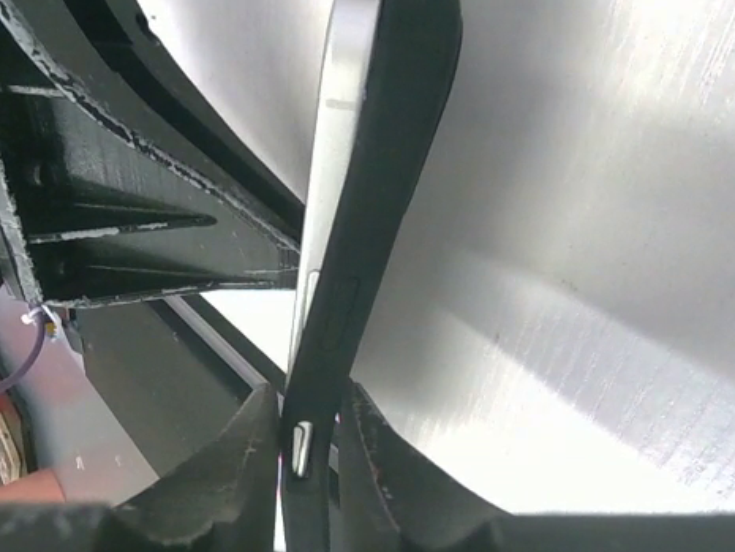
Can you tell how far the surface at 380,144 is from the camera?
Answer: Depth: 10.6 cm.
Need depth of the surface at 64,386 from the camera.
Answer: Around 52.4 cm.
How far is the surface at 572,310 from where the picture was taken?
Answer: I'd estimate 14.2 cm.
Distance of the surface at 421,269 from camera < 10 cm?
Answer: no
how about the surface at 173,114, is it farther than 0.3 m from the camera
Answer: no
